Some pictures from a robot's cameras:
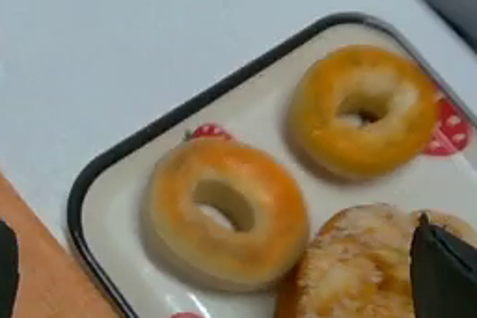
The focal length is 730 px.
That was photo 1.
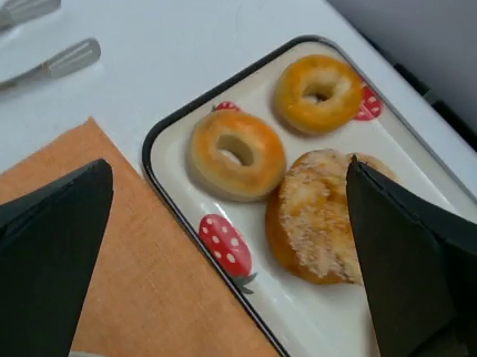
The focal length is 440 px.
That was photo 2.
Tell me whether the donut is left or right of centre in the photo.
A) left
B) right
B)

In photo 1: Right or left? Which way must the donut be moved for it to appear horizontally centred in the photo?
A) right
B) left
B)

